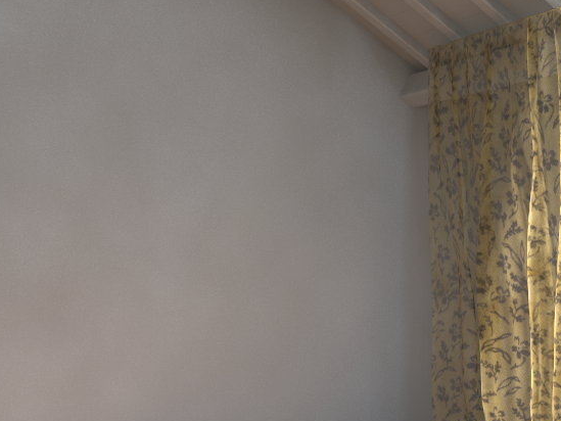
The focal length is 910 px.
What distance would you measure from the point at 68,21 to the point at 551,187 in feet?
36.6

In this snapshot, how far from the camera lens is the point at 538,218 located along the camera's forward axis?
22.7 metres

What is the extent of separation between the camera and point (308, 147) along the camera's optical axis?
5.70m

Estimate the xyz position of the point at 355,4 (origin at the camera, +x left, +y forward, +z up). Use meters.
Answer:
(-0.47, 5.62, 1.29)

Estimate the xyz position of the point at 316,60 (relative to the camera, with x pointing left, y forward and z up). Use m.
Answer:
(-0.23, 5.76, 0.96)

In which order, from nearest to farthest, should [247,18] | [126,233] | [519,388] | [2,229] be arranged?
[2,229]
[126,233]
[247,18]
[519,388]

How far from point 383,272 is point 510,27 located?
9893 millimetres

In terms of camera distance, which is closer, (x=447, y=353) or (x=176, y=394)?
(x=176, y=394)

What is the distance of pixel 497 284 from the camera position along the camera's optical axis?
22253 mm

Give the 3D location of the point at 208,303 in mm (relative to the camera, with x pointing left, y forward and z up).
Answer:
(412, 5320, -542)

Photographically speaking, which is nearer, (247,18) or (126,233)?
(126,233)

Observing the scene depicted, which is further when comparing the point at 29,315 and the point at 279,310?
the point at 279,310

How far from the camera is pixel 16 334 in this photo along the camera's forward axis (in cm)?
479

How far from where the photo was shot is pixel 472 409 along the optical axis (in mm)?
15442

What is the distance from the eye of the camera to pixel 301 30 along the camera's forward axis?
5.72m

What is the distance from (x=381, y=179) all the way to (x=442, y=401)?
417 inches

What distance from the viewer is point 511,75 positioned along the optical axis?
1491cm

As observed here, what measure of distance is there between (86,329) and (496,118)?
465 inches

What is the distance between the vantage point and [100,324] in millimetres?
5007

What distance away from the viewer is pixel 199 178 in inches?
210

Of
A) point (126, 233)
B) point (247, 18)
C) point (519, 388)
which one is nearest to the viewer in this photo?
point (126, 233)

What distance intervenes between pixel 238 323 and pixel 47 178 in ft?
4.55

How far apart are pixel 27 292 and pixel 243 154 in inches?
58.3
